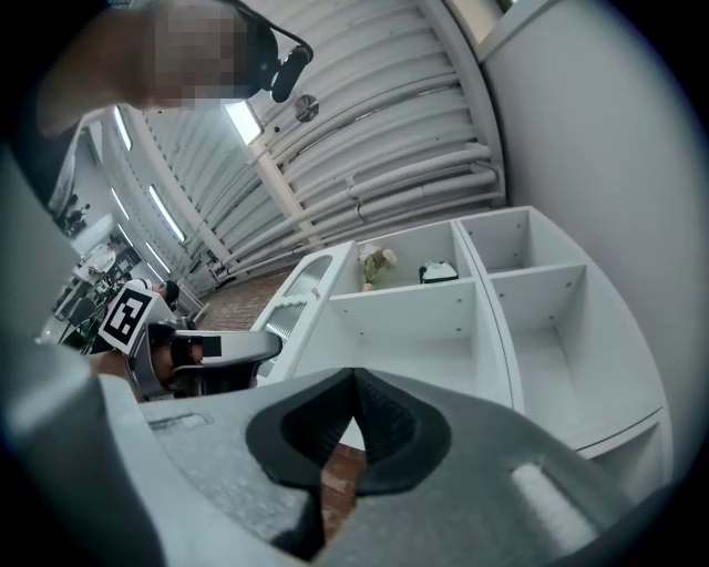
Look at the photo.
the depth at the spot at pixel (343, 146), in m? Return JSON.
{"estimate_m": 1.274}
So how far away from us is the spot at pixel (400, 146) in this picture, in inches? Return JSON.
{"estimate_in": 46.1}
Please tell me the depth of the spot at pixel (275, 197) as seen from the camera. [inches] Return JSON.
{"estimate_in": 62.1}
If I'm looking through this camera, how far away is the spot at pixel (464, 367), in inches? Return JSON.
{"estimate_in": 15.7}
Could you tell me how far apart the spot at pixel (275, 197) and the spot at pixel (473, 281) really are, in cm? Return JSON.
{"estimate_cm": 190.5}
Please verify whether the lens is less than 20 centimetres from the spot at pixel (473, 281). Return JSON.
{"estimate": false}
